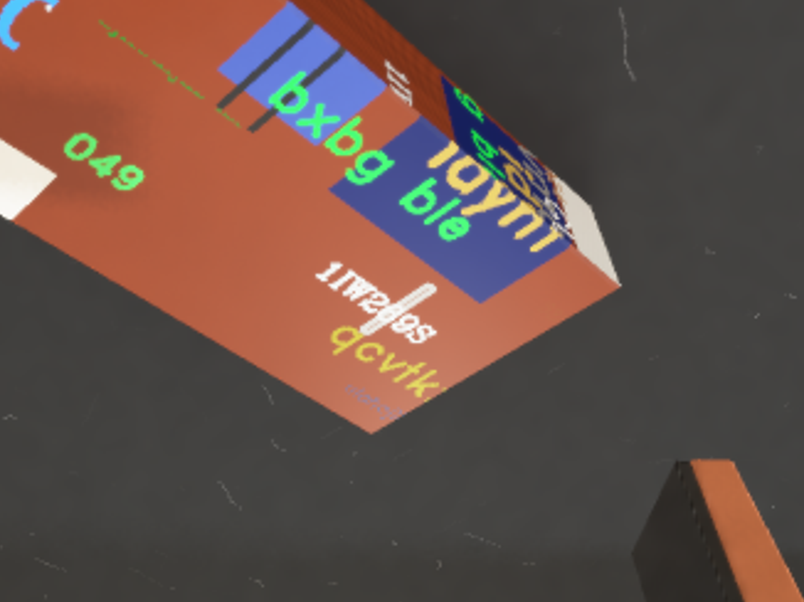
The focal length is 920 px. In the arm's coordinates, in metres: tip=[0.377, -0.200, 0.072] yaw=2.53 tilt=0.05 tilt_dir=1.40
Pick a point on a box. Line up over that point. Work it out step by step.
Box: at (237, 134)
Spot straight below the gripper: (277, 200)
Error right in the picture ~ -0.007 m
Error up in the picture ~ 0.013 m
Picture right, in the arm's axes = (cos(yaw), sin(yaw)) = (cos(2.53), sin(2.53)) = (-0.819, 0.574)
Picture up, in the arm's axes = (-sin(yaw), cos(yaw)) = (-0.574, -0.819)
Move = error right * picture right + error up * picture up = -0.007 * (-0.819, 0.574) + 0.013 * (-0.574, -0.819) = (-0.002, -0.015) m
Target = tip + move = (0.377, -0.200) + (-0.002, -0.015) = (0.375, -0.215) m
Length of the move = sqrt((-0.002)**2 + (-0.015)**2) = 0.015 m
Lined up before moving (within 0.02 m)? 0.015 < 0.02, so yes
